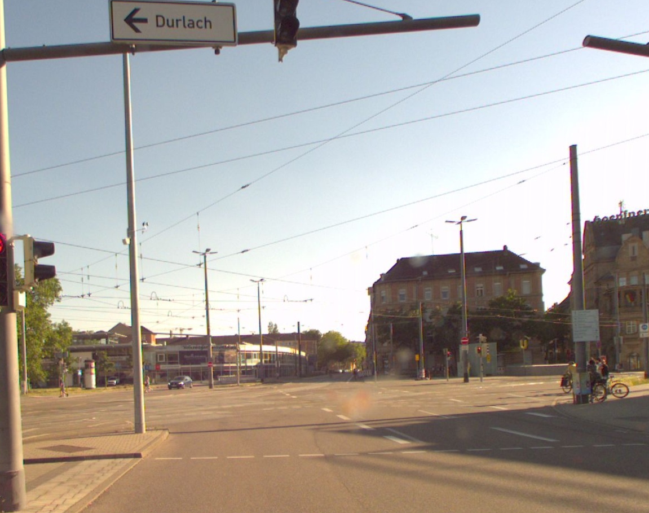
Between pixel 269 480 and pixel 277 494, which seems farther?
pixel 269 480

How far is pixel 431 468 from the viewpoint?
8.85 metres

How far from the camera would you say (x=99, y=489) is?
259 inches

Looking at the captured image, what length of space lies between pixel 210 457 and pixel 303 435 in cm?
417

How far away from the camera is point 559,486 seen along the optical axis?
7555 millimetres

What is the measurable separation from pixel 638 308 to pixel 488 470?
90360 mm

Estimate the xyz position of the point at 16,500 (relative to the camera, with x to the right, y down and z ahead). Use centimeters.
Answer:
(-354, 269, 538)

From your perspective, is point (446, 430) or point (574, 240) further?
point (574, 240)

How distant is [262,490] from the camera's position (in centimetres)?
684

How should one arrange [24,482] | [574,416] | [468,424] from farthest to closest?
[574,416] > [468,424] > [24,482]

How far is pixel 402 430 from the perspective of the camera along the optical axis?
14.7m

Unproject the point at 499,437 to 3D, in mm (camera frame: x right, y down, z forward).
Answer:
(4032, 4208, 13273)

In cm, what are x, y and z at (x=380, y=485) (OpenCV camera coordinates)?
(76, 306, 732)

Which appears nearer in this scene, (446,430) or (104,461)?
(104,461)

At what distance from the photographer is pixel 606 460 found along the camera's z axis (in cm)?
1000

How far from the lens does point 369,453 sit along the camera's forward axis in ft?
34.5

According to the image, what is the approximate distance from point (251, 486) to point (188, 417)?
12.0 m

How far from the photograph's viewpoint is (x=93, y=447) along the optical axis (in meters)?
10.0

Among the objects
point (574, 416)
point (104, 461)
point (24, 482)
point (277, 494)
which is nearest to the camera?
point (24, 482)

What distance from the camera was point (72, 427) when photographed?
15.3 metres

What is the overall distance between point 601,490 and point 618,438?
6.61m

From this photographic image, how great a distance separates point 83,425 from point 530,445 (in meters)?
12.8

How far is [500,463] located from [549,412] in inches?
475
